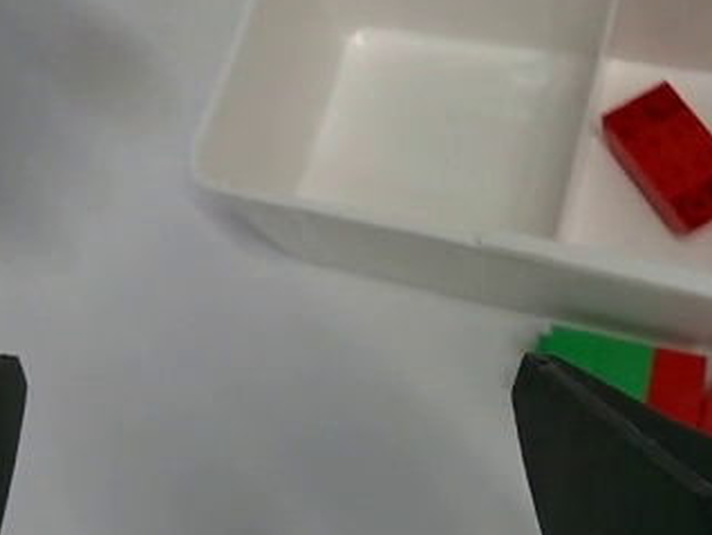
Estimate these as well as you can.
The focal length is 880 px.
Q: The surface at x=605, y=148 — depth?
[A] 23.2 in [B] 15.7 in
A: [B]
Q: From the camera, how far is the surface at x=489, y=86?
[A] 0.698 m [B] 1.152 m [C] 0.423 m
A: [C]
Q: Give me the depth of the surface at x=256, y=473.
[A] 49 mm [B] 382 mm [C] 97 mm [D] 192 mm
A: [B]
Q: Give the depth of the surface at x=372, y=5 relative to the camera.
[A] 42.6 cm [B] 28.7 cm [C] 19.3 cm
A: [A]
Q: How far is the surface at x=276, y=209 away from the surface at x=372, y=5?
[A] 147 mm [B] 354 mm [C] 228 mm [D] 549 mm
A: [A]
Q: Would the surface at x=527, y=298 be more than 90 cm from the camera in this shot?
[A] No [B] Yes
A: [A]
